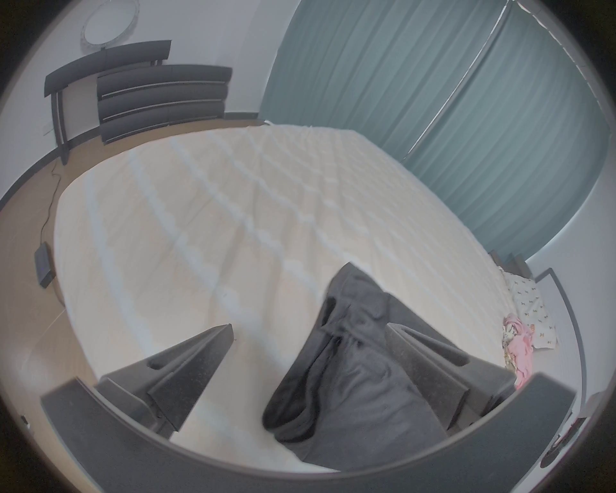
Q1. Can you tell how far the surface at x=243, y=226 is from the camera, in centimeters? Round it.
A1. 19 cm

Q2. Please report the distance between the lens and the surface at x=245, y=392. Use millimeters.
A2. 98 mm

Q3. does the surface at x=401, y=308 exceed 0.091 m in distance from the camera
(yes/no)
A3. yes

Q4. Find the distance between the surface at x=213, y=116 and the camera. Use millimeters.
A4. 1262 mm

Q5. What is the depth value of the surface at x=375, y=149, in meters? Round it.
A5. 0.88 m

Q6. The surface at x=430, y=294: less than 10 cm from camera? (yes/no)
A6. no

